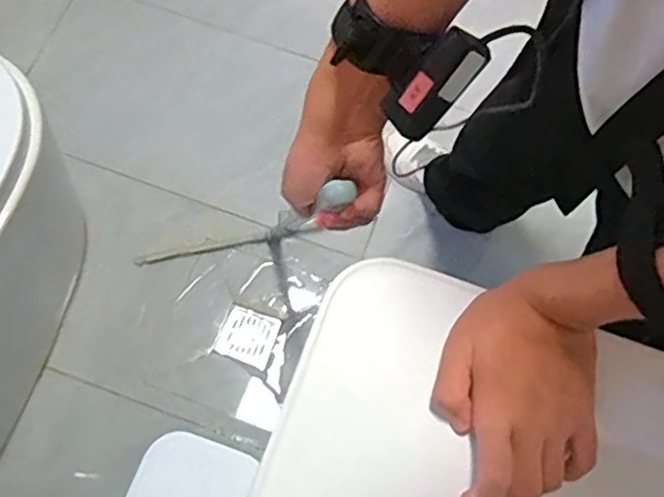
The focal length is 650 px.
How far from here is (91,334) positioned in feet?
4.03

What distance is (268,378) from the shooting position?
1216 mm

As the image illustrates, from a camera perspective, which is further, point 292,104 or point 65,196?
point 292,104

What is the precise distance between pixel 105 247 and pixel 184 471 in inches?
26.96

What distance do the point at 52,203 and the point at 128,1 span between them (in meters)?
0.55

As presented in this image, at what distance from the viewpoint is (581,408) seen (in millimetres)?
404

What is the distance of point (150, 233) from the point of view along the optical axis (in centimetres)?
132.0

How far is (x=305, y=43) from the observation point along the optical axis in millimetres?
1515

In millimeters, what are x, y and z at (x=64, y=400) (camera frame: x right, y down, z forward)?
(-490, 279, 1183)

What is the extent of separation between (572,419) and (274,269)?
0.94 meters

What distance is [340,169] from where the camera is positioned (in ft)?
1.60

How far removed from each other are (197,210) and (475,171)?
1.942 ft

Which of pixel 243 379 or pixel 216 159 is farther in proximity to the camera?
pixel 216 159

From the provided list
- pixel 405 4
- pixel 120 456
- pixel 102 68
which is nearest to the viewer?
pixel 405 4

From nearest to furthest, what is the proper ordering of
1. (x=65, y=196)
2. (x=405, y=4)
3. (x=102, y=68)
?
(x=405, y=4) → (x=65, y=196) → (x=102, y=68)

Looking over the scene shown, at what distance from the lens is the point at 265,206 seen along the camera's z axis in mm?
1355

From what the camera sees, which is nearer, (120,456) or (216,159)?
(120,456)

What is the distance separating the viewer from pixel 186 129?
1.42 m

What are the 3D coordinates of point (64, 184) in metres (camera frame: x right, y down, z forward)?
(-0.544, -0.130, 1.318)

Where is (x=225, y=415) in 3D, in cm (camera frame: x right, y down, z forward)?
(-19.6, 30.6, 119.1)

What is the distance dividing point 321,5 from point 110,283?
2.662ft

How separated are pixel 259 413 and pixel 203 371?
135mm

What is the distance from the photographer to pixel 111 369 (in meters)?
1.21
